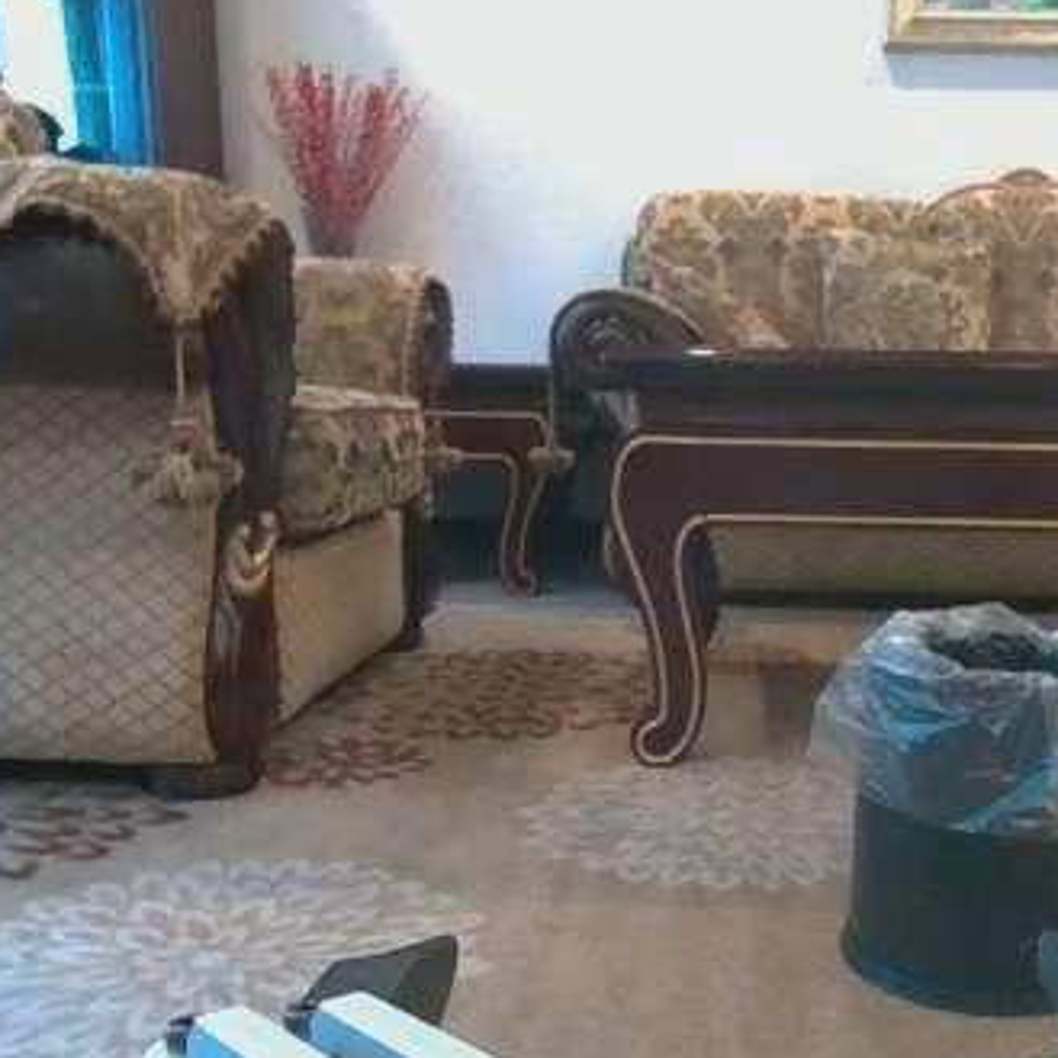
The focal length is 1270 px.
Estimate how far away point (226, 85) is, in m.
3.42
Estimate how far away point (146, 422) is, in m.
1.30
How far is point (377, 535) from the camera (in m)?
2.00
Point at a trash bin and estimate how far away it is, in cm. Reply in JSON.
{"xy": [979, 725], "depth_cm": 92.4}
